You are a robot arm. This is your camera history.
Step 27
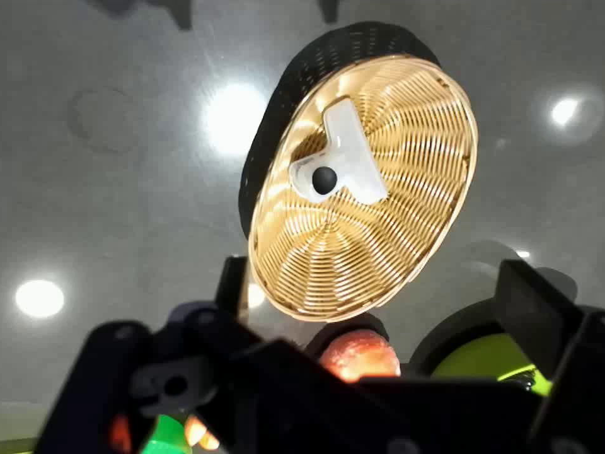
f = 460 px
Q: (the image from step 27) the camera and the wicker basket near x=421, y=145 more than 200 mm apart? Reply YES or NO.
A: YES.
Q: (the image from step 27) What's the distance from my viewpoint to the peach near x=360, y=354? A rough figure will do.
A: 444 mm.
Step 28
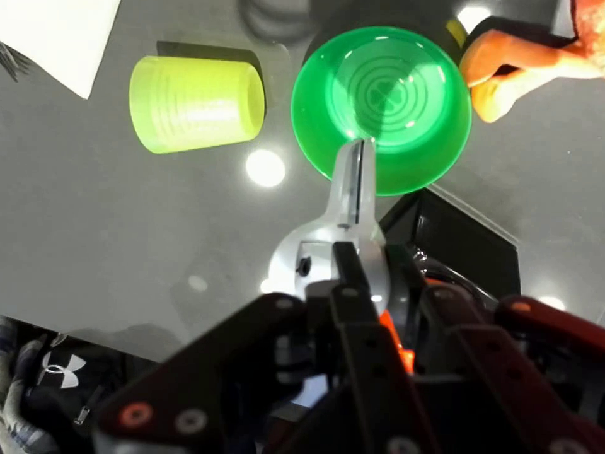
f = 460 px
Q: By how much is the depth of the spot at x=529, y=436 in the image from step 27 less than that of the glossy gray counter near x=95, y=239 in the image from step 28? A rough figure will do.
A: 493 mm.
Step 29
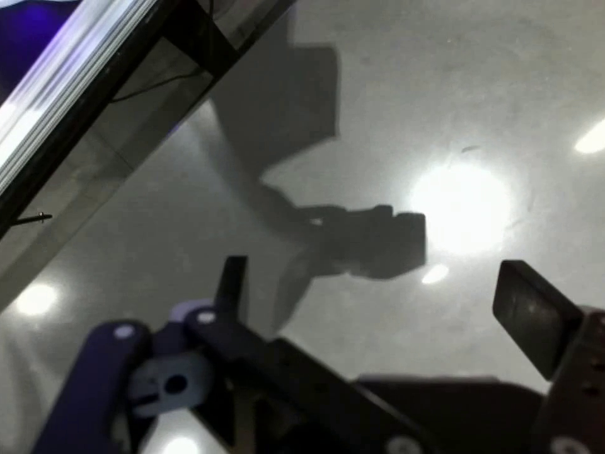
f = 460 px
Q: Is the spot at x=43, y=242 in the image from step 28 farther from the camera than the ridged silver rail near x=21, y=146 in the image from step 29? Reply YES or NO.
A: YES.
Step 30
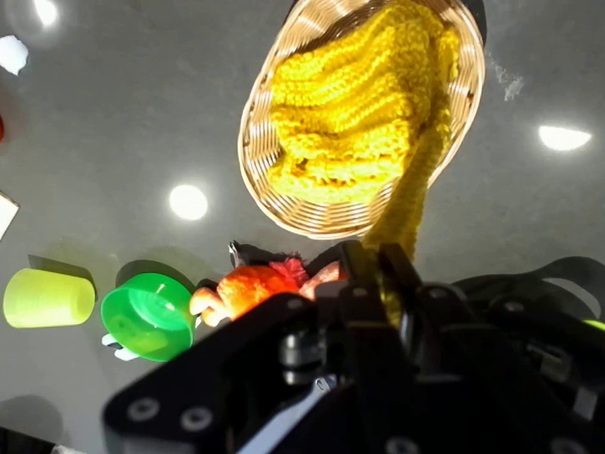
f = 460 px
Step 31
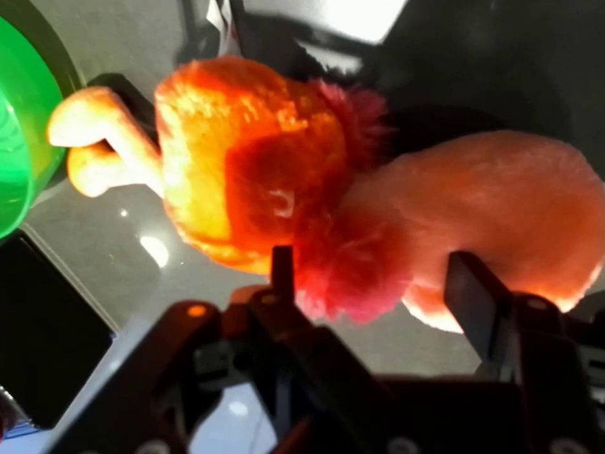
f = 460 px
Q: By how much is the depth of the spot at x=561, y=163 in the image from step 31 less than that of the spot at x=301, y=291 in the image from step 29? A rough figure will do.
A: 108 mm.
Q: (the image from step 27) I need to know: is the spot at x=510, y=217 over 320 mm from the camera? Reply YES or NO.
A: YES.
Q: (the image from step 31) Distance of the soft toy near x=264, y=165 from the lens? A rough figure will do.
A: 153 mm.
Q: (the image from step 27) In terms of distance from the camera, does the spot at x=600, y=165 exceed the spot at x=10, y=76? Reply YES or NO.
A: YES.
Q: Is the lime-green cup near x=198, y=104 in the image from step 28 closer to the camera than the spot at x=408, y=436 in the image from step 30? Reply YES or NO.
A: NO.
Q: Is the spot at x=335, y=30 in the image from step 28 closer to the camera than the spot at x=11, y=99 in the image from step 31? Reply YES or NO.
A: NO.
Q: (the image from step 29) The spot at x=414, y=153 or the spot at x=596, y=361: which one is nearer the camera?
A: The spot at x=596, y=361.
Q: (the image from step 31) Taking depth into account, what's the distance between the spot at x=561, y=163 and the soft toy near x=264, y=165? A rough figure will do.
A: 100 mm.
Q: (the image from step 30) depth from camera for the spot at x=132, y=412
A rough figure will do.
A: 82 mm.
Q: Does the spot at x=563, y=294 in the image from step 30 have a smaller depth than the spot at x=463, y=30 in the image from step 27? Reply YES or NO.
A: NO.
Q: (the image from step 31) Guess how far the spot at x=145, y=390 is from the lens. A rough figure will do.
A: 88 mm.
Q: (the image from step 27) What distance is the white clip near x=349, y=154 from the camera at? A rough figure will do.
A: 364 mm.
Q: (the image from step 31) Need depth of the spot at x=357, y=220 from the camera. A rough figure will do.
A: 158 mm.
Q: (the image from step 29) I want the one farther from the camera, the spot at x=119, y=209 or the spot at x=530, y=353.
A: The spot at x=119, y=209.
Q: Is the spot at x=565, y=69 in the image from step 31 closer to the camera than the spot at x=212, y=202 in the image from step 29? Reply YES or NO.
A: YES.
